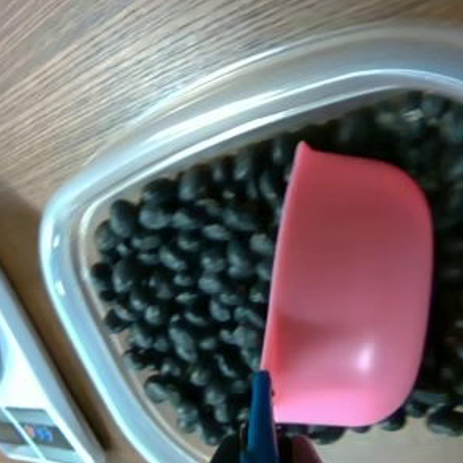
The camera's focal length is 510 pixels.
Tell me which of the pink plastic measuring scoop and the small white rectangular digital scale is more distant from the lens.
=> The small white rectangular digital scale.
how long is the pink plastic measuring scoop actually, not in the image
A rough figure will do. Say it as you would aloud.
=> Seven centimetres.
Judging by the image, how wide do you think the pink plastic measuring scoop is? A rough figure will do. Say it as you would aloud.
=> Four centimetres.
